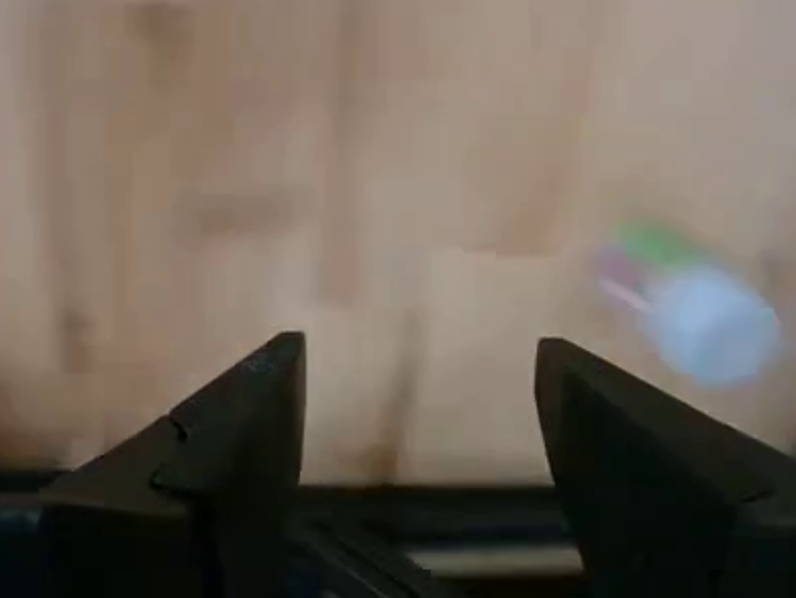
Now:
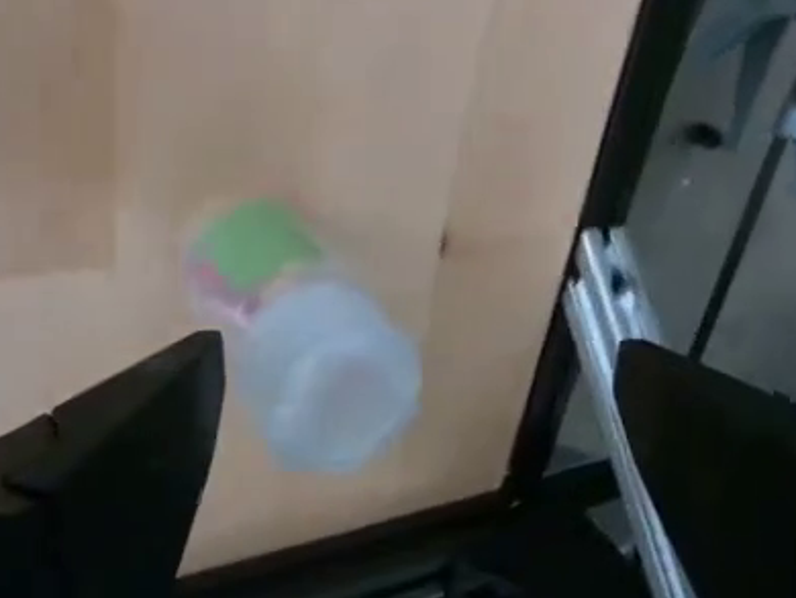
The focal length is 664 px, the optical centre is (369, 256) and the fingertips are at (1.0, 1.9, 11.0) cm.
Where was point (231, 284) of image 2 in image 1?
[640, 268]
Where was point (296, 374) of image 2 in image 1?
[694, 321]
